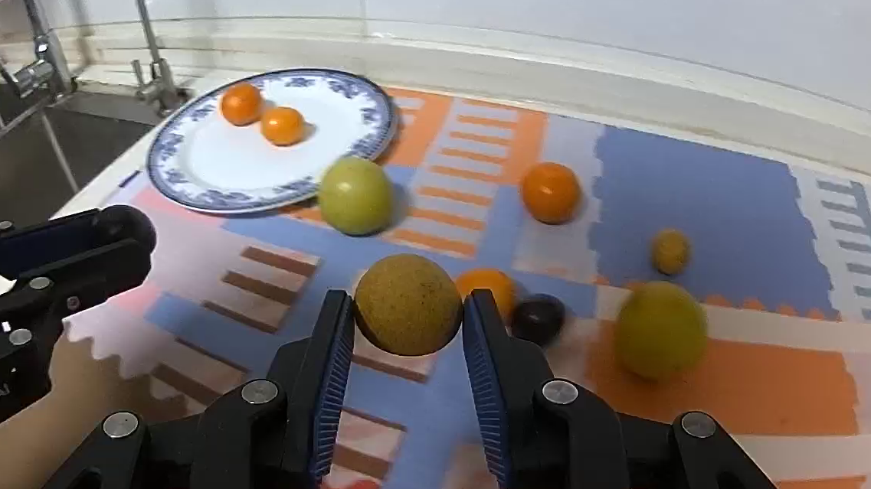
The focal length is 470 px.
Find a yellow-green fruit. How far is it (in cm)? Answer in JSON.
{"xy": [407, 300], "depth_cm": 11.2}
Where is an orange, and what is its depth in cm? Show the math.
Position in the image: (551, 193)
Opposite edges: (551, 162), (551, 223)
Size in the image = 223 - 162 = 61 px
True size ≈ 3.9 cm
Distance from the camera = focal length · true size / size in the image = 470 · 3.9 / 61 = 30.0 cm
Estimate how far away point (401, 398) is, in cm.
21.0
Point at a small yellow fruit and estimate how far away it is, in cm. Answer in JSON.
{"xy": [670, 245], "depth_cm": 25.1}
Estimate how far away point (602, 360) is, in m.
0.217
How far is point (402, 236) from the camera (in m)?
0.301
